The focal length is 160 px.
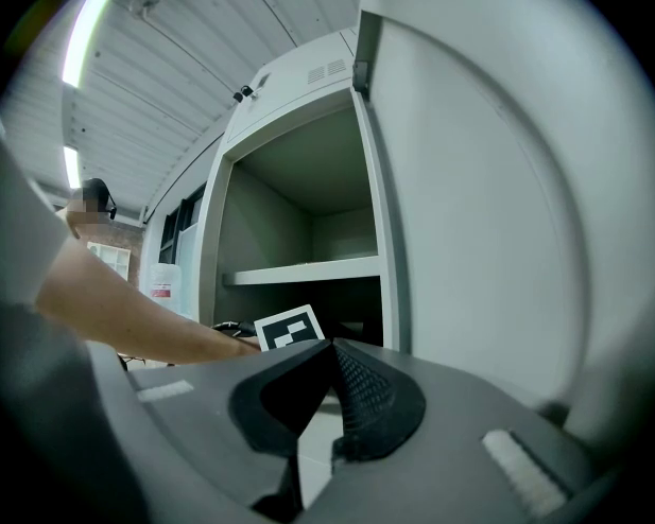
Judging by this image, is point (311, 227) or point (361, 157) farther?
point (311, 227)

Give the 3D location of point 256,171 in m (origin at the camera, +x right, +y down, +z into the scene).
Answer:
(-0.146, -0.185, 0.287)

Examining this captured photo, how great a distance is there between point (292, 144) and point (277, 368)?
0.968ft

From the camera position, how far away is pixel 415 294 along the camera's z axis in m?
0.092

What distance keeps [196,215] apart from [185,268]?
781 millimetres

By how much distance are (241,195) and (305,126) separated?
0.178m

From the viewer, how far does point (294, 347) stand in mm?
93

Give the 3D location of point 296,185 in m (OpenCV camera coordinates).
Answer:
(-0.075, -0.185, 0.361)

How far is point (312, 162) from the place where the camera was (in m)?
0.282

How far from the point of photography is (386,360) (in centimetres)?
7.5

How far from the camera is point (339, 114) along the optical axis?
0.172 meters

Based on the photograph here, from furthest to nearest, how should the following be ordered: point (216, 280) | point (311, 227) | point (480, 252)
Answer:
point (311, 227), point (216, 280), point (480, 252)

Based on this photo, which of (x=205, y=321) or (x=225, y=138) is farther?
(x=225, y=138)

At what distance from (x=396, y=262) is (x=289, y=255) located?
375mm

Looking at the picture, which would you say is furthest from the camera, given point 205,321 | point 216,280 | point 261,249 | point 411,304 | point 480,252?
point 261,249

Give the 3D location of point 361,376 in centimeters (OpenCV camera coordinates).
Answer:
(1.7, 6.0, 7.2)

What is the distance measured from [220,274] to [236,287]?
0.119ft

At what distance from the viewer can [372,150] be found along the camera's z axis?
11.4 centimetres

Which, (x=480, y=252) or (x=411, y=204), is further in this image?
(x=411, y=204)

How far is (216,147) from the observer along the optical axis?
1.323 metres

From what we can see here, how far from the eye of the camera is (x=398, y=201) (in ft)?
0.342

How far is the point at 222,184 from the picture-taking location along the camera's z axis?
9.00 inches

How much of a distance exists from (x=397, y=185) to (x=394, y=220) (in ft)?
0.088
